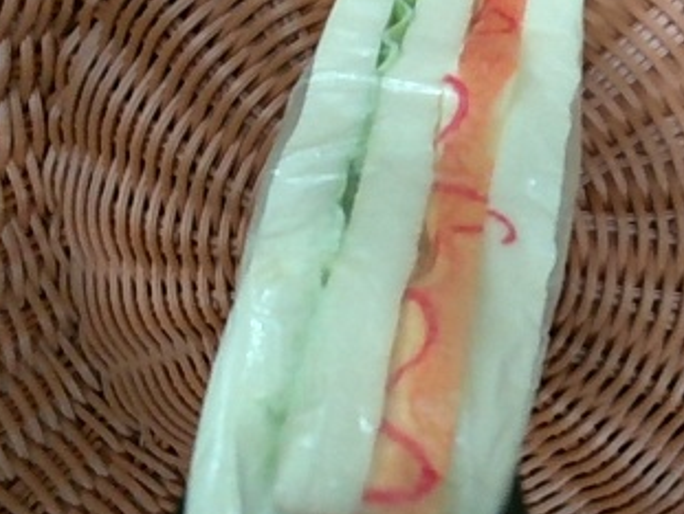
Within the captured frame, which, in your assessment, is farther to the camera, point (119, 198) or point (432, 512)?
point (119, 198)

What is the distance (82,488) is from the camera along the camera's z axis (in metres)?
0.255

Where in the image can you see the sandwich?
(405, 264)

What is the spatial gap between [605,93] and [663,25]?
21mm

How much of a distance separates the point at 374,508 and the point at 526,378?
0.032 m

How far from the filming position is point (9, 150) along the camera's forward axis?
0.240 meters

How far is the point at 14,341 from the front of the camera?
0.251 metres

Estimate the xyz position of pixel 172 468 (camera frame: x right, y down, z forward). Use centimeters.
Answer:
(-5.0, 6.3, 26.4)

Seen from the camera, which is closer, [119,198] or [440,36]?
[440,36]

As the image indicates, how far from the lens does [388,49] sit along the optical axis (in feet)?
0.536

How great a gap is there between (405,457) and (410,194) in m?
0.045

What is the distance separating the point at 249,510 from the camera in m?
0.127

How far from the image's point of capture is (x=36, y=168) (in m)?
0.246

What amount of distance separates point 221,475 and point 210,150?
0.398ft

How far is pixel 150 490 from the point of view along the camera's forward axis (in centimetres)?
26.2

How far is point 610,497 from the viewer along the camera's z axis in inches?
9.35

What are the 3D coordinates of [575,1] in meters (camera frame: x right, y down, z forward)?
(0.048, -0.053, 0.170)

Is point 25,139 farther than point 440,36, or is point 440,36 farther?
point 25,139
